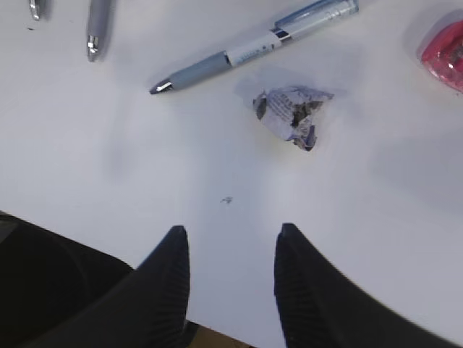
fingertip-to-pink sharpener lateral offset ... 12.8 cm to the right
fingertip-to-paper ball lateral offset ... 3.8 cm to the right
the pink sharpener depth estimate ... 20.8 cm
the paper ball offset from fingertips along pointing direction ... 10.2 cm
